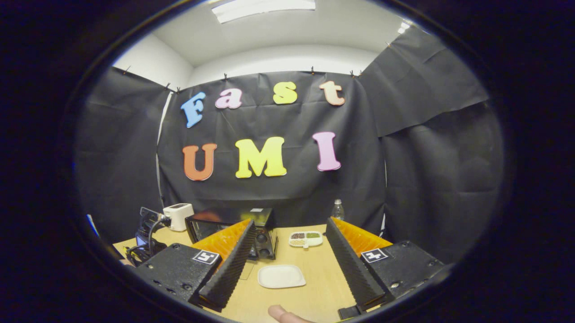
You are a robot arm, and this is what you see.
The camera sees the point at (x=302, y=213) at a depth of 36.6 inches.
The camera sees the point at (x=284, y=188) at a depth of 37.4 inches.
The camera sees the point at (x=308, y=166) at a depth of 37.9 inches.
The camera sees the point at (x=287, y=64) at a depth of 43.2 inches.
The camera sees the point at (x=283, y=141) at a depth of 39.5 inches.
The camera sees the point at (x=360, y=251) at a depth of 2.9 inches.
